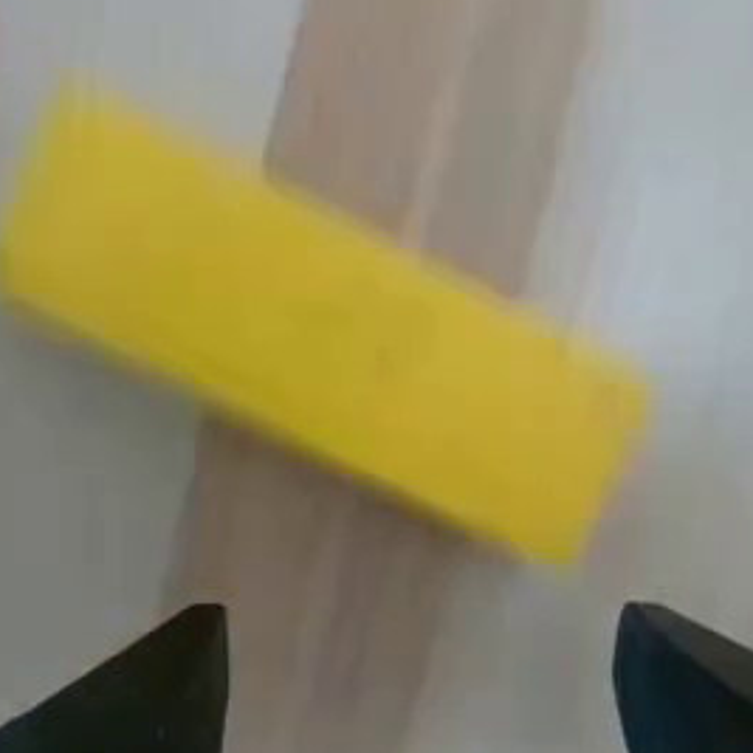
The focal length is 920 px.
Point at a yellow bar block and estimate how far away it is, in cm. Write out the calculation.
Position in the image: (334, 339)
Endpoints: (265, 432), (366, 230)
Apparent span = √((366 − 265)² + (432 − 230)²) = 226 px
Physical span ≈ 2.5 cm
Depth = focal length × physical span ÷ apparent span = 920 × 2.5 ÷ 226 = 10.2 cm
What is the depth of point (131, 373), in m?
0.123
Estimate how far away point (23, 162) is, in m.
0.120
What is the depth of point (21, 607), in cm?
12.7
